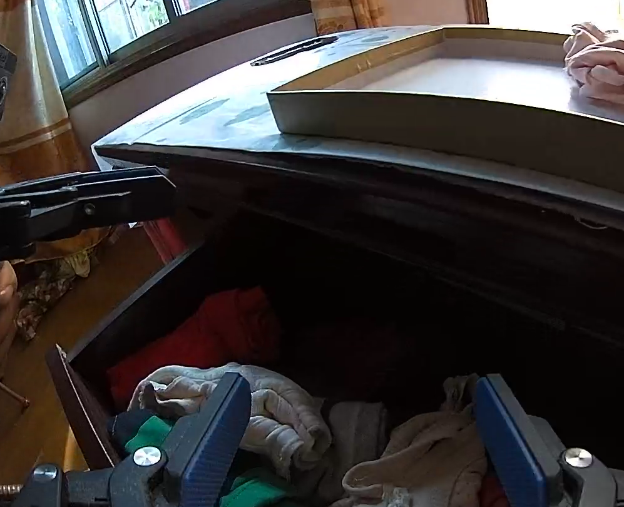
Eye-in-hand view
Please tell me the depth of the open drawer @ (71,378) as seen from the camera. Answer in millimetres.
220 mm.

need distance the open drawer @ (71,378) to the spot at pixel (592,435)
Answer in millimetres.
338 mm.

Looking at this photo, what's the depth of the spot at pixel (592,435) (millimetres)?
163 mm.

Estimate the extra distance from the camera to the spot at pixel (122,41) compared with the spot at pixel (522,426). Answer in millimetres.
1453 mm.

